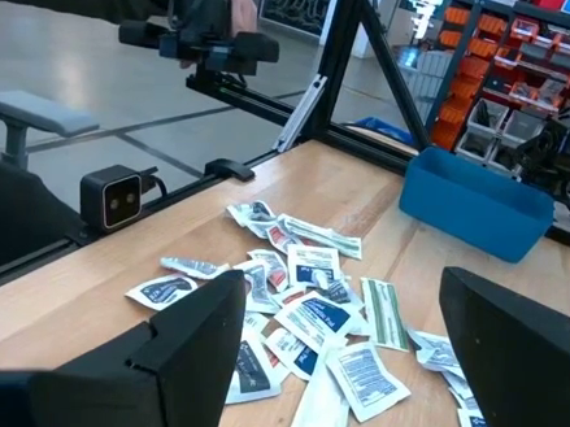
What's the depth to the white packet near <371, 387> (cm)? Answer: 30.3 centimetres
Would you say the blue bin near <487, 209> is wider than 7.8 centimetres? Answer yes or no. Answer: yes
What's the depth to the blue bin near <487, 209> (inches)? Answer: 20.3 inches
